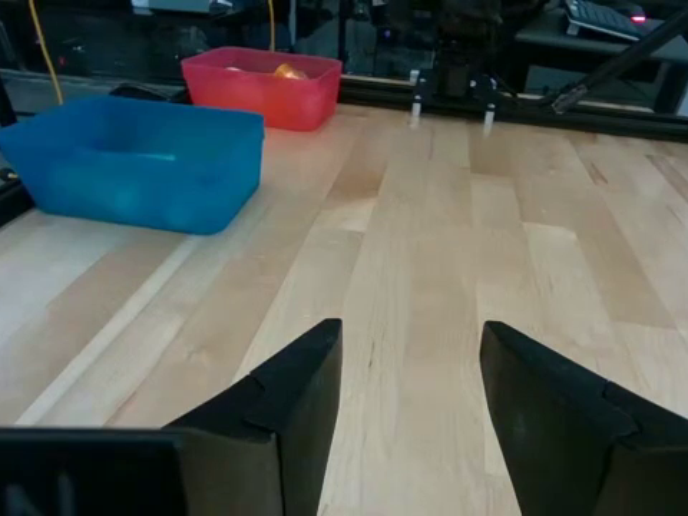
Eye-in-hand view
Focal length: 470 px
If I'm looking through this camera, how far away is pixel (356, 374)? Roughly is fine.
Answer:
27cm
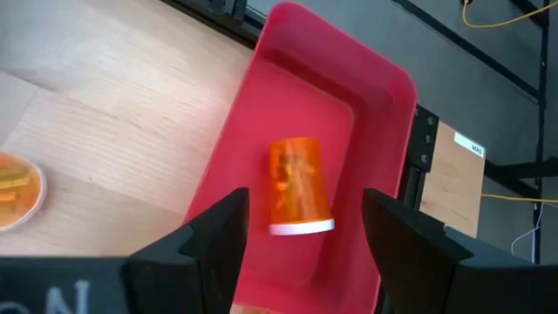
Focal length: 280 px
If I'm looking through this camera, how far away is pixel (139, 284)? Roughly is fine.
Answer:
4cm
